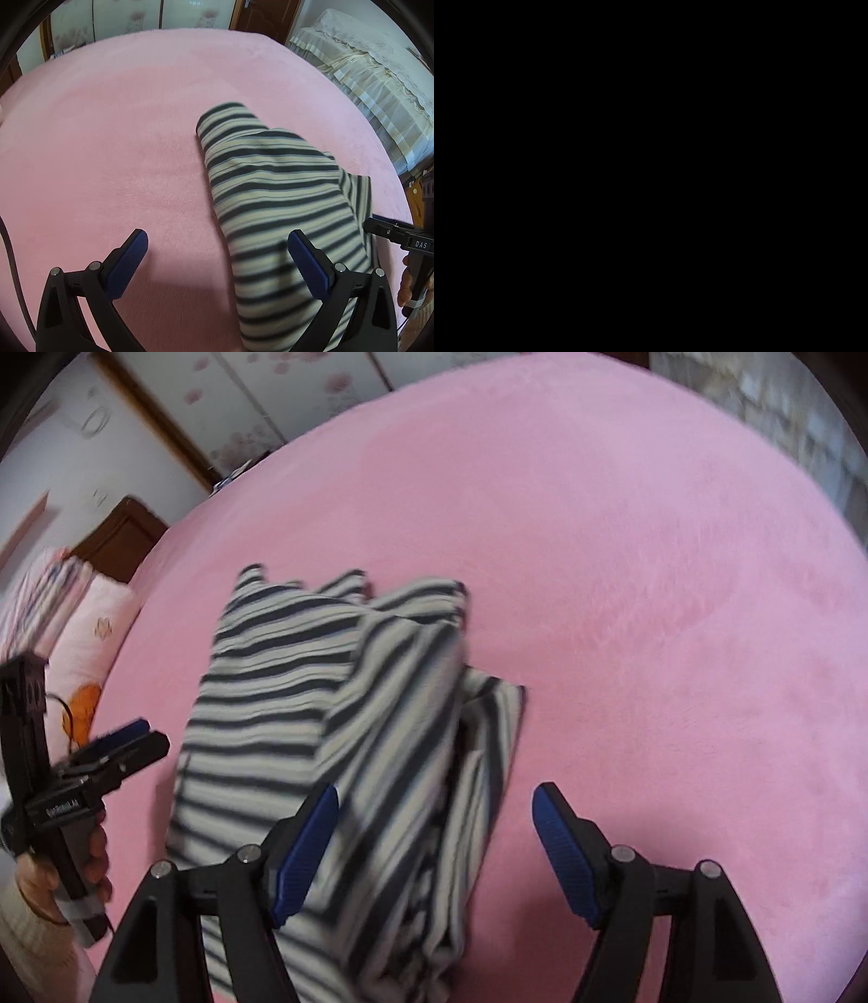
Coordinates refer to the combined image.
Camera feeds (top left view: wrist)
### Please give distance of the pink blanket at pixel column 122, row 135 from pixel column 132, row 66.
275mm

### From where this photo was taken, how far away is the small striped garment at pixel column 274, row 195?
136mm

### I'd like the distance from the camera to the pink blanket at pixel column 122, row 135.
184mm

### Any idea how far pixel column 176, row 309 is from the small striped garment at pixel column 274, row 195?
129mm

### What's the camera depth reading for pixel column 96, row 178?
150mm

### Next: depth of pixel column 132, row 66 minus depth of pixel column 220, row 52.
-111mm

